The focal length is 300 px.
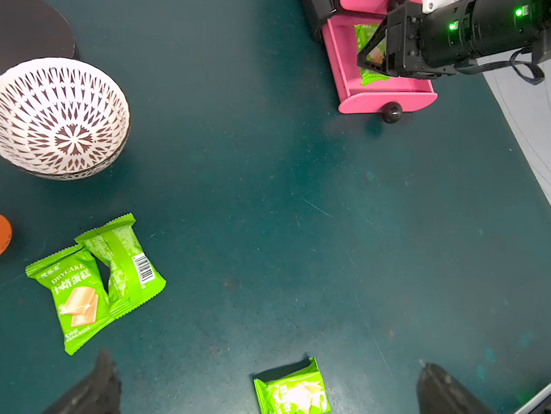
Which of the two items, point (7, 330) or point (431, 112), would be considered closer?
point (7, 330)

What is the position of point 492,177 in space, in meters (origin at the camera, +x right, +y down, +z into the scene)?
(0.374, -0.048, 0.528)

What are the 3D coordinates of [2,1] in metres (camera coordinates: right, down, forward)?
(-0.298, -0.210, 0.324)

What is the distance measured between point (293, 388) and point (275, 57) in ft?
1.32

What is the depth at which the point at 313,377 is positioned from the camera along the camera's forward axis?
30.6 cm

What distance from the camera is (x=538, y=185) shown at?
56.3 centimetres

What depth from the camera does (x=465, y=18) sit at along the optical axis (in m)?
0.27

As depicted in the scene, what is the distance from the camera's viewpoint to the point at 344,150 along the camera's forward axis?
1.432ft

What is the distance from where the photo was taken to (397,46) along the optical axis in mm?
320

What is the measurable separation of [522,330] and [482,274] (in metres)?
0.09

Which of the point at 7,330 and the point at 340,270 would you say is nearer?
the point at 7,330

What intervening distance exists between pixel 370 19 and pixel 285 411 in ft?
1.66

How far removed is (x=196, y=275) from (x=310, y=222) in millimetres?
150

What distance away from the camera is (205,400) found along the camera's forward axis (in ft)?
0.94

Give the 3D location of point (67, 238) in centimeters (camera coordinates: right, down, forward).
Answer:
(-20.2, 2.8, 28.8)

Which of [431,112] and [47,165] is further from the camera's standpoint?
[431,112]

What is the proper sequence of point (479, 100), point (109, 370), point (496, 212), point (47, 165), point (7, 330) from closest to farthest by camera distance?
point (109, 370) < point (7, 330) < point (47, 165) < point (496, 212) < point (479, 100)

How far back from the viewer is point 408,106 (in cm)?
48.3

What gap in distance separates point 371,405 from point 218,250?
0.24 m

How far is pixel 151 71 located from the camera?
14.67 inches

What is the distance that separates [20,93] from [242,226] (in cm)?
24.3

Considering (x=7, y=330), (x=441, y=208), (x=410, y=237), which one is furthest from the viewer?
(x=441, y=208)

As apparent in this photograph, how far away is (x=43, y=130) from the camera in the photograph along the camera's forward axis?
29.5 centimetres
